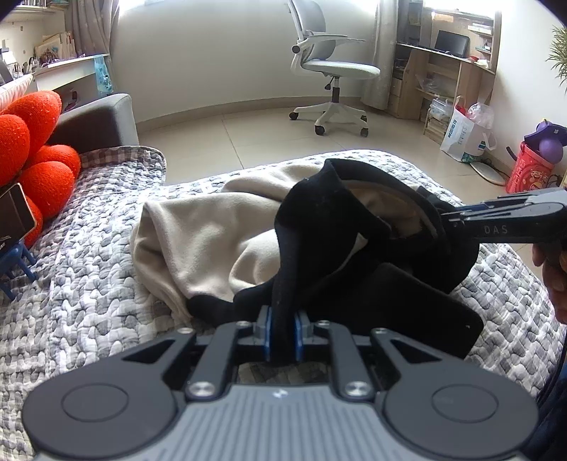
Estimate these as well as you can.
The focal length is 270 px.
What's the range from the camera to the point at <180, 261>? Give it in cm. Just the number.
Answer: 21.4
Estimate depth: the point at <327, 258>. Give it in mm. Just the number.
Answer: 149
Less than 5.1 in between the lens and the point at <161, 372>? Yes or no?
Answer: yes
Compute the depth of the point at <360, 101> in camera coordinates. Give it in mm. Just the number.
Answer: 2105
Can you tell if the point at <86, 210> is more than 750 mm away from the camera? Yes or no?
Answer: no
